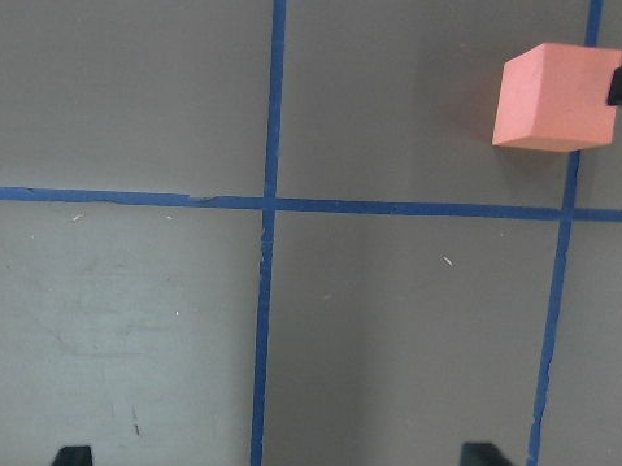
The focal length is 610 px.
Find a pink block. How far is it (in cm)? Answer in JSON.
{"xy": [553, 109], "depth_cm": 41.4}
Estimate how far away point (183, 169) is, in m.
0.477
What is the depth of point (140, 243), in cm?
48.7
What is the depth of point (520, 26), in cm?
46.2
